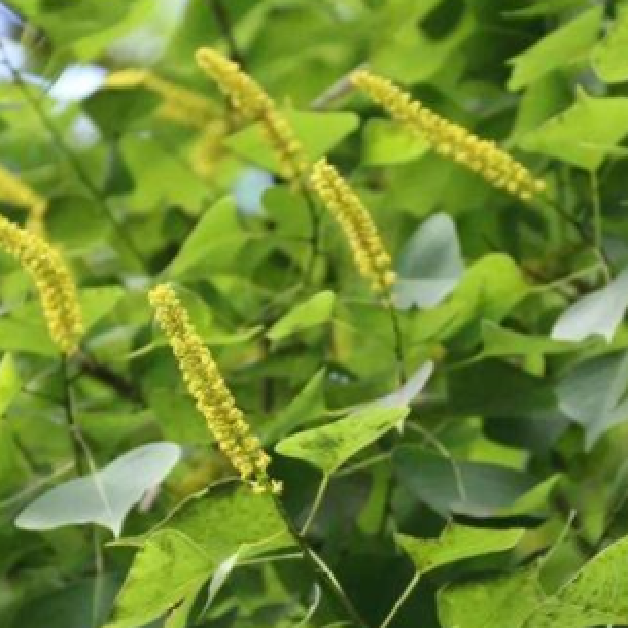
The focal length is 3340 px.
camera to the green leaf located at [103, 491] distance pls
Answer in centimetres. The estimated depth of the green leaf located at [103, 491] from the camera is 102.8 cm.
